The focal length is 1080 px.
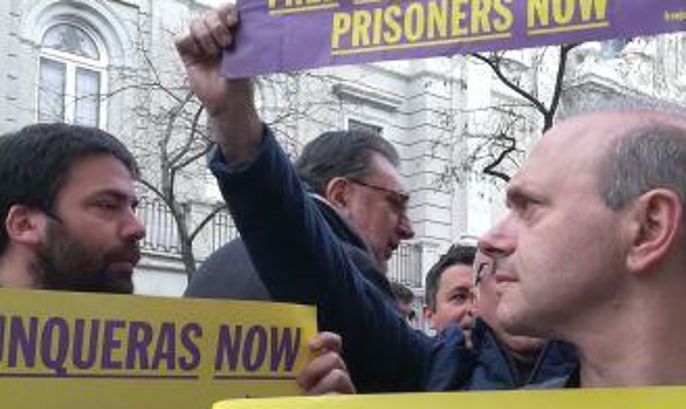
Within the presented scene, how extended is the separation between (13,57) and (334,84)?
5654 millimetres

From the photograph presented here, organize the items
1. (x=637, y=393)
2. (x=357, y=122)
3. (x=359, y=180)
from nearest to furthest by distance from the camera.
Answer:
(x=637, y=393), (x=359, y=180), (x=357, y=122)

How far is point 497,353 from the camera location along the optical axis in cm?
229

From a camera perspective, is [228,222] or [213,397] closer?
[213,397]

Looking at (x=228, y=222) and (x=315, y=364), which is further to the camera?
(x=228, y=222)

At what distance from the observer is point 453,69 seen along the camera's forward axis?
19946 mm

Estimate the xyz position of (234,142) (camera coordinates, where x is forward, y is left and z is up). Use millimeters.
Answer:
(2205, 222, 125)

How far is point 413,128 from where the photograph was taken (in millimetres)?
19724

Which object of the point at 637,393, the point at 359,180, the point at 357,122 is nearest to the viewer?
the point at 637,393

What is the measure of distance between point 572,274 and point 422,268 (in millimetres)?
17923

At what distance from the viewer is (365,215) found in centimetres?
330

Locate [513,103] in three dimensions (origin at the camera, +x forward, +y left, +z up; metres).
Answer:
(19.17, -3.01, 1.78)

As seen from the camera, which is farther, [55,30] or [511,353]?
[55,30]

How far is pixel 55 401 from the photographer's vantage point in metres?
2.04

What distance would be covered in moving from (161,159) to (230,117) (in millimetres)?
12293

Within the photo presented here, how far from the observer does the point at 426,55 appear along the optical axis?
6.63ft

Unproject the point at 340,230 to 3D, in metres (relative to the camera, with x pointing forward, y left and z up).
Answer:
(2.93, 0.01, -0.07)

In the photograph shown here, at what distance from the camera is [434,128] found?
19.5 metres

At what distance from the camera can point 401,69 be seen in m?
19.5

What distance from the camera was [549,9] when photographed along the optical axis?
1962 mm

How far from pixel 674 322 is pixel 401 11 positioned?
2.59ft

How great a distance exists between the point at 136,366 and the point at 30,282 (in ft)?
1.84

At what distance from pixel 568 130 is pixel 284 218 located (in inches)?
26.8
